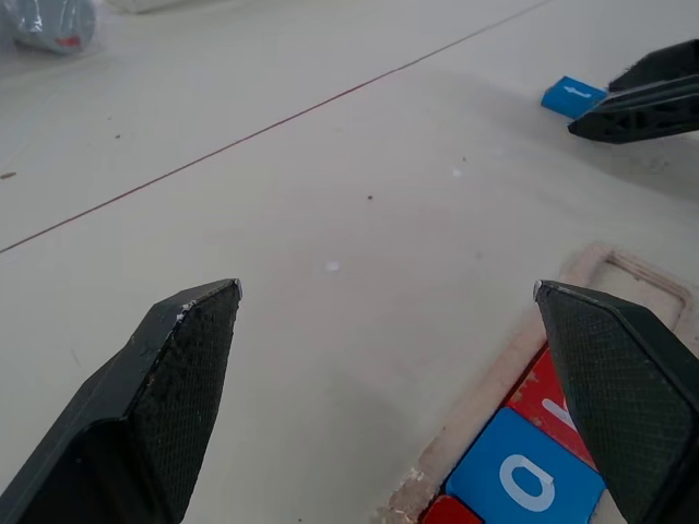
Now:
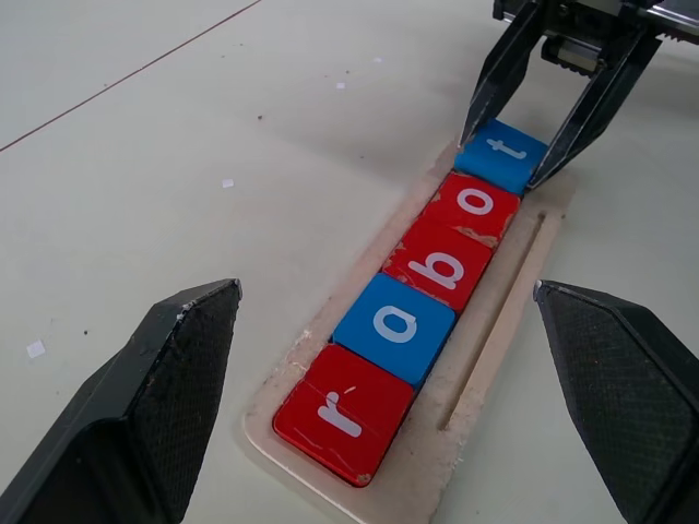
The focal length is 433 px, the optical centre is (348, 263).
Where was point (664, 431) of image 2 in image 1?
on the gripper
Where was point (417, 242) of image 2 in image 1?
[552, 375]
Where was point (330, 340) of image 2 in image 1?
[443, 487]
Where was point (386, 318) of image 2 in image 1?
[515, 471]
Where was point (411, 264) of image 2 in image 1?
[545, 403]
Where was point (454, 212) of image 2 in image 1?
hidden
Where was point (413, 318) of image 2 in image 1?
[550, 478]
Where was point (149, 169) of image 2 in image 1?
[255, 239]
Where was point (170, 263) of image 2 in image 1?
[265, 350]
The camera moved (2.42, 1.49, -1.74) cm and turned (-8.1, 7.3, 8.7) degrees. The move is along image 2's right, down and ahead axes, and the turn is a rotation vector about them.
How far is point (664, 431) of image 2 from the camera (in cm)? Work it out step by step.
Match in image 1: it moves with the camera, so can't triangulate
Estimated depth: about 6.3 cm
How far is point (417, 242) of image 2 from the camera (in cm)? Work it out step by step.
Match in image 1: (552, 375)
Lens distortion: small
With the camera's turn undone = (552, 375) rotated by (8.1, -7.3, -8.7) degrees = (494, 282)
Disparity in x = 494 - 417 = 77 px
Pixels from centre = 494 - 348 = 146 px
Depth = (focal length * move right - pixels from centre * move ahead) / disparity = (433 * 2.42 - 146 * (-1.74)) / 77 = (1047.86 - (-254.04)) / 77 = 1301.9 / 77 = 16.9 cm
